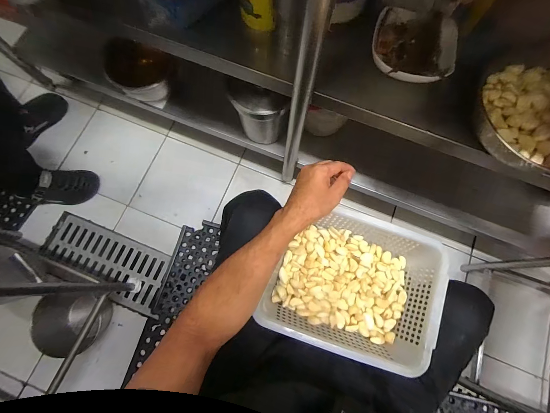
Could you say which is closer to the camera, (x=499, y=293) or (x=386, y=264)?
(x=386, y=264)

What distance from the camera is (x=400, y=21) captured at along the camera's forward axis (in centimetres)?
52.3

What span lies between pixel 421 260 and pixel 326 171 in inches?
10.92

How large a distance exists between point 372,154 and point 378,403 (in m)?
0.780

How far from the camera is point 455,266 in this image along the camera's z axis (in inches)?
37.75

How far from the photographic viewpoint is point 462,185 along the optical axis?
3.029 feet

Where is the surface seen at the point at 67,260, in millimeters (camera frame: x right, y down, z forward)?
(-670, 174, 884)

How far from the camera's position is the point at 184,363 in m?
0.365

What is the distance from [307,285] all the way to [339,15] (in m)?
0.525

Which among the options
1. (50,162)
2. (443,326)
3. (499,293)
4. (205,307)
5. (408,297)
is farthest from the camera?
(50,162)

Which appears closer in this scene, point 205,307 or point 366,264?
point 205,307

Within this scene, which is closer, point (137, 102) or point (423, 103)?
point (423, 103)

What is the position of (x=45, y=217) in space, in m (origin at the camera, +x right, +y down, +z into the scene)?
(-0.788, 0.037, 0.939)

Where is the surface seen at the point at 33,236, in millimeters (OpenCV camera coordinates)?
(-826, 102, 938)

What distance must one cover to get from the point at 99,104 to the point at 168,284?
2.452 ft

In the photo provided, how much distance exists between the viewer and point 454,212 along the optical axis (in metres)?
0.937

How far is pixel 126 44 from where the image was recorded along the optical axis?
31.40 inches

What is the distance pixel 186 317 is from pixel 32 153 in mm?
899

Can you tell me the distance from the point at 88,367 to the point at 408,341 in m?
0.884

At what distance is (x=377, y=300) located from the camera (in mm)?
535

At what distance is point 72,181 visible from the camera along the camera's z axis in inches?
36.98

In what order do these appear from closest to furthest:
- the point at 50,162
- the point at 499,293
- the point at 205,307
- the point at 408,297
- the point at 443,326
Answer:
the point at 205,307 → the point at 443,326 → the point at 408,297 → the point at 499,293 → the point at 50,162

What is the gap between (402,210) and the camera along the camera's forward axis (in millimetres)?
1002
